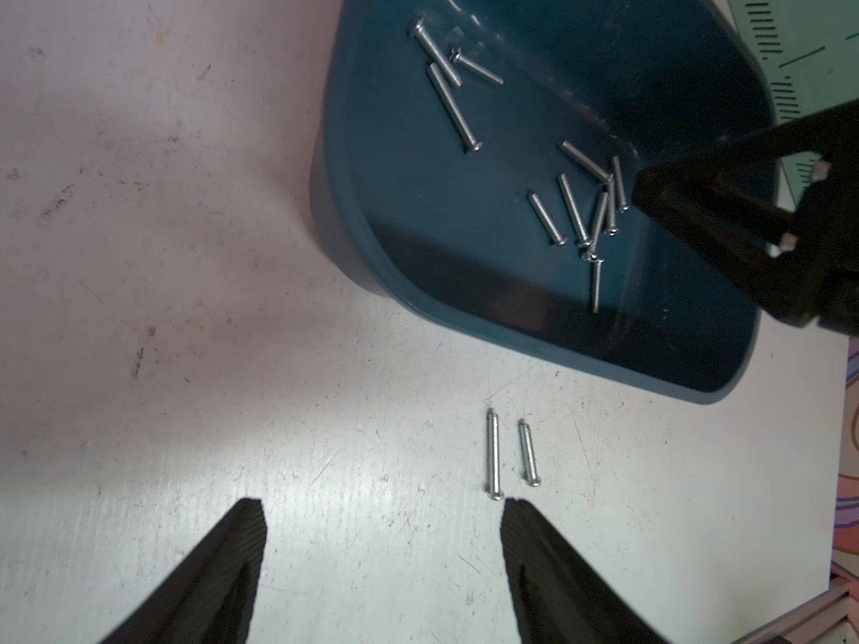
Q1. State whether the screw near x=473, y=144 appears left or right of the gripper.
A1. Right.

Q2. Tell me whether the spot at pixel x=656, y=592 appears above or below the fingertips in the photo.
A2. Below.

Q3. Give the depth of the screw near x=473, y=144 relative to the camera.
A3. 17.8 cm.

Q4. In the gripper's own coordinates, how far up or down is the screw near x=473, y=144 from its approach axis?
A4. 7.9 cm up.

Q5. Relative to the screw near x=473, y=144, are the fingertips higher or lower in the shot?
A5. Lower.

